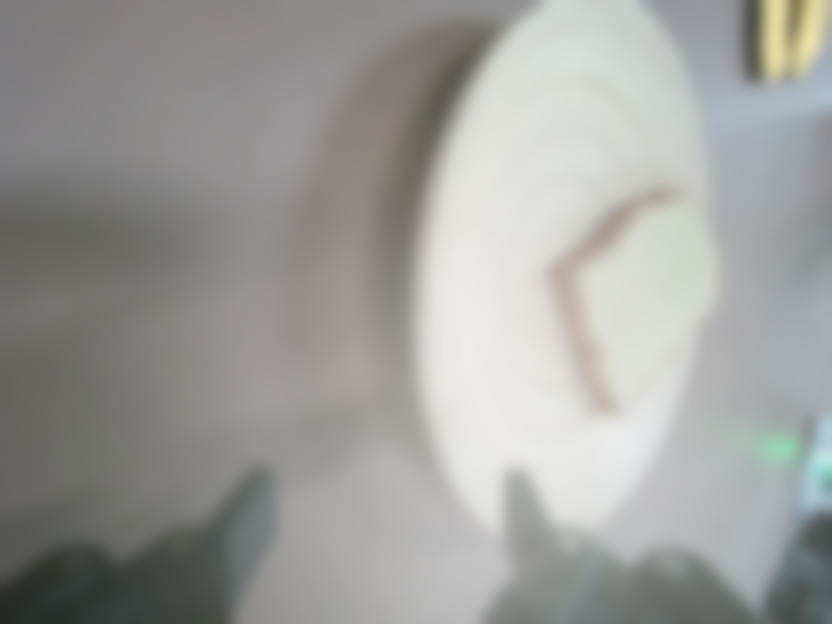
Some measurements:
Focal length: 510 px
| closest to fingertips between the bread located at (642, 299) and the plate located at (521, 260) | The plate |
